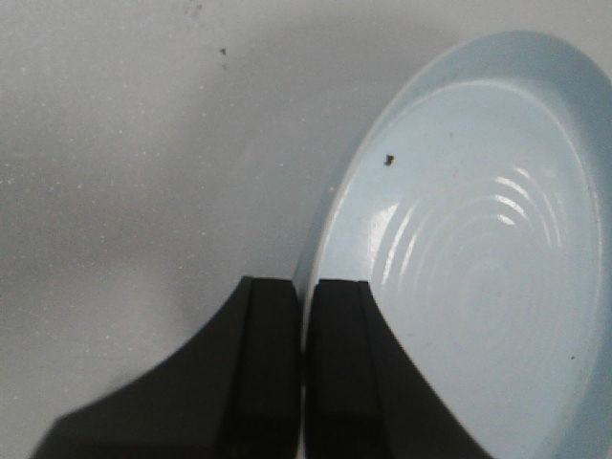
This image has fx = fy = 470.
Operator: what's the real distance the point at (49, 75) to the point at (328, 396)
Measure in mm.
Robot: 124
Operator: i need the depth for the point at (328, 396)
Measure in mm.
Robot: 75
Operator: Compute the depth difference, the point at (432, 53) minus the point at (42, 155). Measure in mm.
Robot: 55
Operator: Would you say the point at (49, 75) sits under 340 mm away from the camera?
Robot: Yes.
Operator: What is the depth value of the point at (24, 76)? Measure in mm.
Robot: 137
